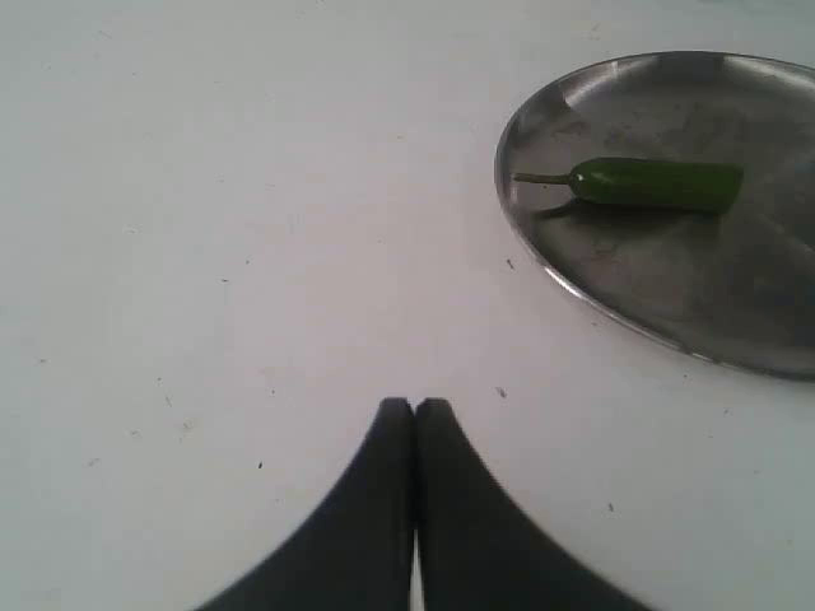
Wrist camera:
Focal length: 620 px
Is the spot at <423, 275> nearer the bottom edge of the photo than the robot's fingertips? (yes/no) No.
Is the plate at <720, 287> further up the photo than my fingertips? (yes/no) Yes.
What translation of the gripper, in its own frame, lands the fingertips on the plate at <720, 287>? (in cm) Measured from the fingertips in the gripper's own frame, the plate at <720, 287> lies 14.5 cm right, 3.6 cm down and 17.3 cm forward.
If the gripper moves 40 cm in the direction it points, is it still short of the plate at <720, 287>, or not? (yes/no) No.
